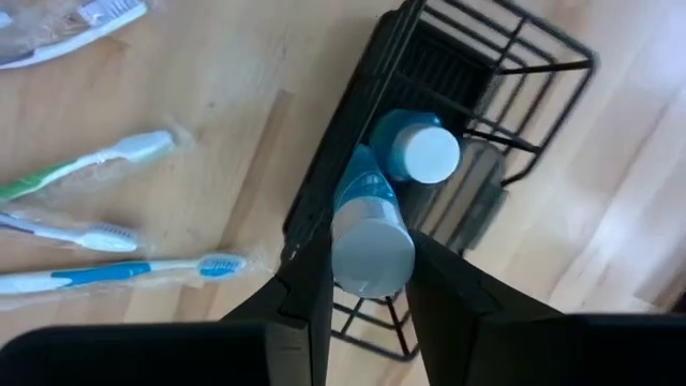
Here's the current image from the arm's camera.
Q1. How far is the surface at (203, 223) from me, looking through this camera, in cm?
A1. Somewhere near 24.3 cm.

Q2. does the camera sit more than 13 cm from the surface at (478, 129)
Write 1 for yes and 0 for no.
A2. 1

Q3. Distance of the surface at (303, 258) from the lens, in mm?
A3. Roughly 84 mm from the viewpoint.

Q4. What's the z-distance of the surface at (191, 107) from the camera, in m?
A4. 0.218 m.

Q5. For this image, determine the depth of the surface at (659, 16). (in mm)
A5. 240 mm, roughly.

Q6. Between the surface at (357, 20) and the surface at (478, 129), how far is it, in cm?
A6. Around 11.0 cm.

